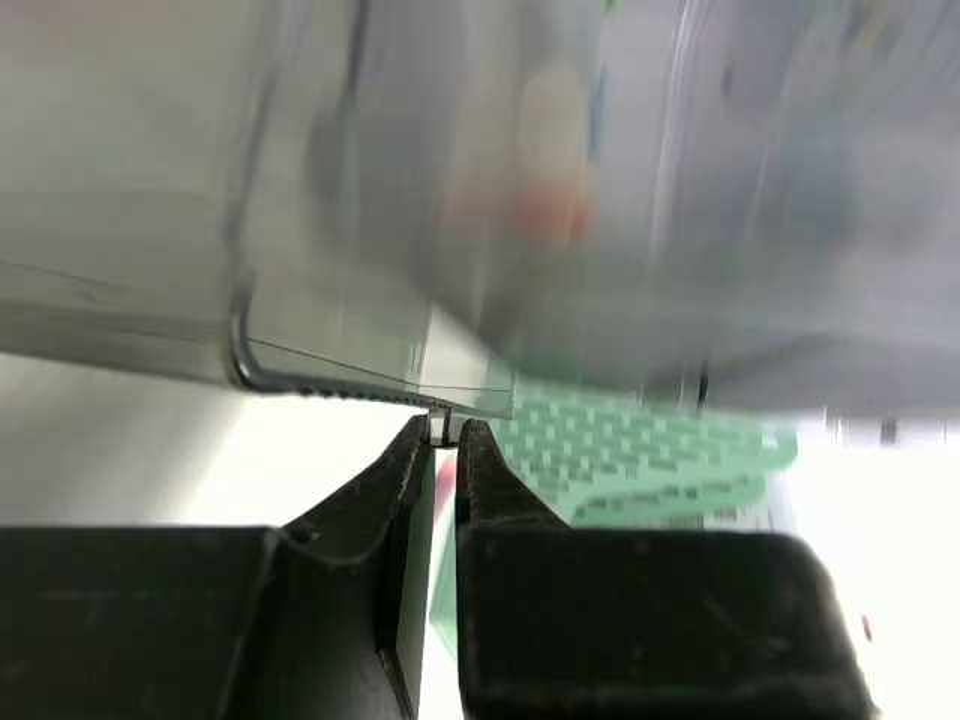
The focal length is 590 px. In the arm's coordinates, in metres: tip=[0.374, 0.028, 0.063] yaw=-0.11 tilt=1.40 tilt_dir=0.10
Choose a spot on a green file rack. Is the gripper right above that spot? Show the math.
Green file rack: at (645, 458)
Spot straight below the gripper: (277, 409)
Gap right in the image ≈ 0.254 m
Gap up in the image ≈ -0.263 m
Image right, in the arm's axes = (cos(yaw), sin(yaw)) = (cos(-0.11), sin(-0.11)) = (0.994, -0.110)
Image up, in the arm's axes = (-sin(yaw), cos(yaw)) = (0.110, 0.994)
Move = gap right × image right + gap up × image up = 0.254 × (0.994, -0.110) + (-0.263) × (0.110, 0.994) = (0.224, -0.289) m
Goal = tip + move = (0.374, 0.028) + (0.224, -0.289) = (0.598, -0.261) m
Distance to move = √(0.224² + (-0.289)²) = 0.366 m
Lined up (within 0.02 m)? 0.366 ≥ 0.02, so no
